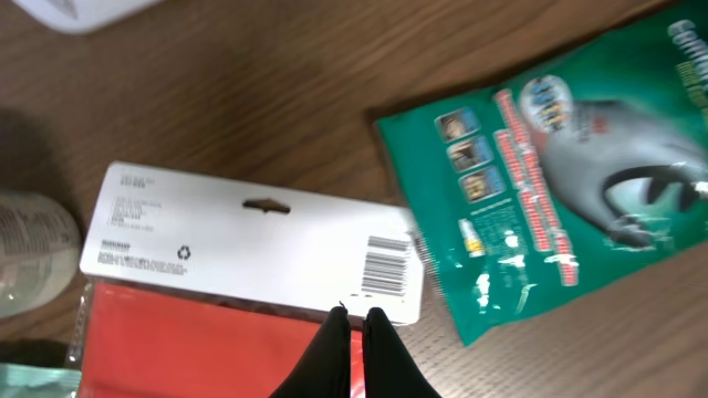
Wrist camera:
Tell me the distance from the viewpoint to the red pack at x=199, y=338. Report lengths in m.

about 0.200 metres

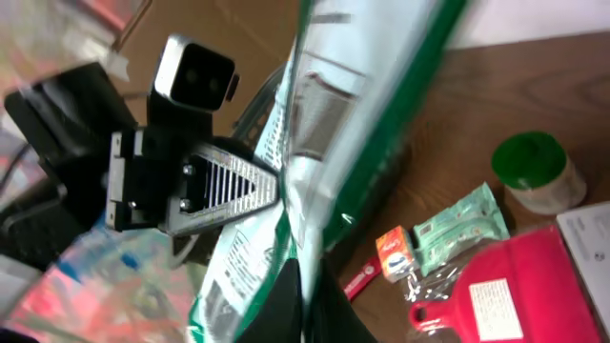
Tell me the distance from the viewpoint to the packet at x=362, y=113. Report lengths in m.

about 0.077 metres

